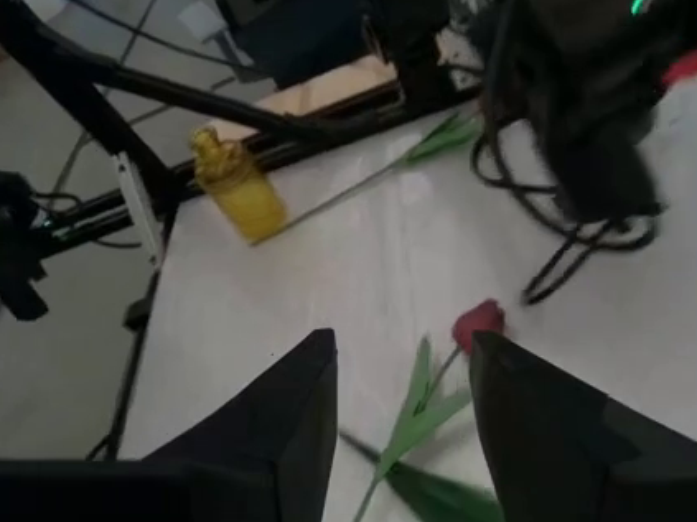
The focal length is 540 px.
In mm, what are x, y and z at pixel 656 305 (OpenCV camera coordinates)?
(224, 32, 385)

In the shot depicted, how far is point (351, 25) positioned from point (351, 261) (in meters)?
1.017

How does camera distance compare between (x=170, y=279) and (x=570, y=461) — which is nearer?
(x=570, y=461)

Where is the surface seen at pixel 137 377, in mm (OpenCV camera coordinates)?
(-219, 121, 559)

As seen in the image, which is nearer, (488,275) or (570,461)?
(570,461)

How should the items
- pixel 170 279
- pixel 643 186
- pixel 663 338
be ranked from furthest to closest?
pixel 170 279 → pixel 663 338 → pixel 643 186

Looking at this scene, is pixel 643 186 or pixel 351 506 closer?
pixel 643 186

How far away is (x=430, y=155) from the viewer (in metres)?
0.582

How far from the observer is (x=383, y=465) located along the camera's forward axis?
1.242 ft

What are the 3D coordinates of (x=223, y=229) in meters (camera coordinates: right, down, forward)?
(-0.151, -0.038, 0.652)

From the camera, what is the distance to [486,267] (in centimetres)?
46.5

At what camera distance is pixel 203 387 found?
1.685 feet

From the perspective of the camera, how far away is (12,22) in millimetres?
529

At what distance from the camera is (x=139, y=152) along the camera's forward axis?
0.659m

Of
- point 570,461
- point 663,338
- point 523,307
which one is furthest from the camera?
point 523,307

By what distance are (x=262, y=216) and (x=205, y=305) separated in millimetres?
115

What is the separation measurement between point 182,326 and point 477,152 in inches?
14.24

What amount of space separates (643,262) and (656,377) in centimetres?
9.6

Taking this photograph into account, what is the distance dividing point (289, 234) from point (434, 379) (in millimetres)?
253

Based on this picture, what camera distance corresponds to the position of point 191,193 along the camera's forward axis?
717 mm

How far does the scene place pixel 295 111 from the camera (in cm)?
73.7

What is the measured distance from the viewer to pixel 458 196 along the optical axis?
1.734 ft

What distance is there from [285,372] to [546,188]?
0.446 meters
